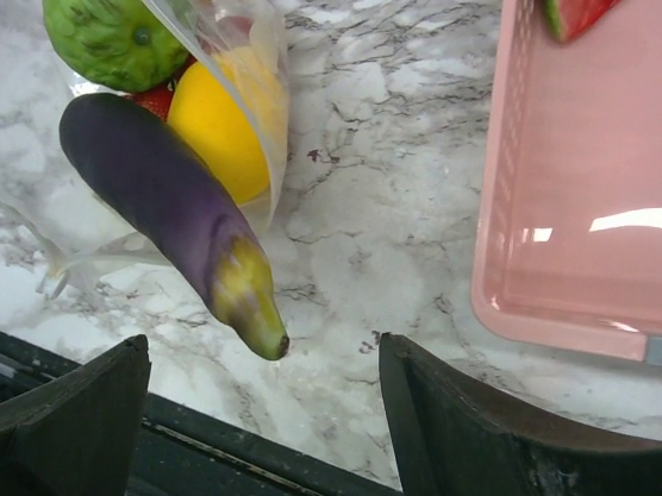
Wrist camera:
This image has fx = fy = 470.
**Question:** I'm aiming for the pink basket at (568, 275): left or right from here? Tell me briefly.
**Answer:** Right, as far as I can tell.

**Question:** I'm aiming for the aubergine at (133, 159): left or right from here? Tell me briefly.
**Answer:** Left, as far as I can tell.

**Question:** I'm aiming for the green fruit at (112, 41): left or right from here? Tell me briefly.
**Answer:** Left, as far as I can tell.

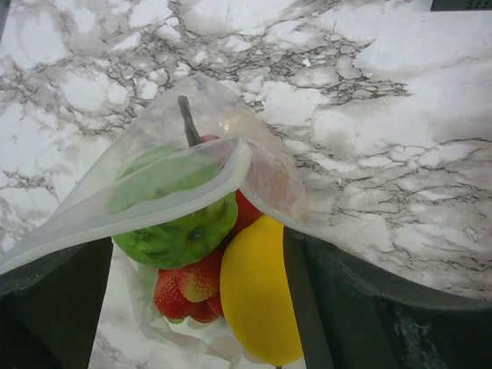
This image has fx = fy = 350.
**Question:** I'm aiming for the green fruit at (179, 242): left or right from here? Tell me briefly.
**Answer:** Left, as far as I can tell.

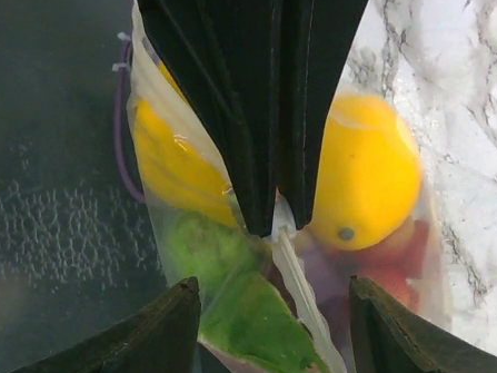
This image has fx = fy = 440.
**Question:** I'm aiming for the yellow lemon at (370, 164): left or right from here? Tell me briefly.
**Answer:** Right, as far as I can tell.

